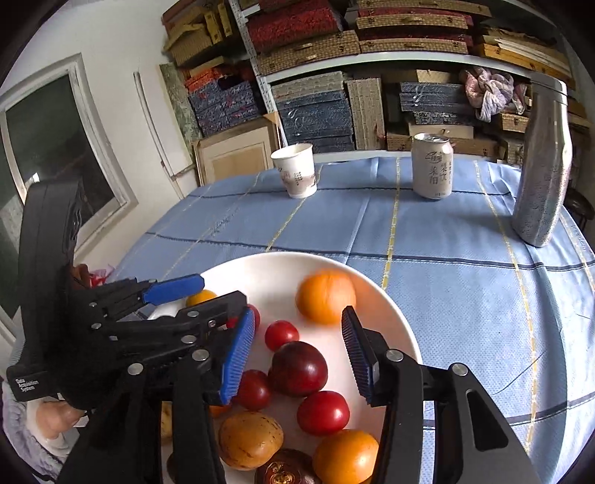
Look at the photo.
Depth comparison between the paper cup and the dark fruit located at [298, 372]: which is farther? paper cup
To pick up the paper cup, how wide is it across? Give it in centimeters. Number only. 5.9
the depth at the plate? Give it in centimeters. Number only. 22.7
How far apart, point to point, are the plate located at [269, 278] and the dark fruit located at [298, 372]? Give it in centimeters. Number only. 11.4
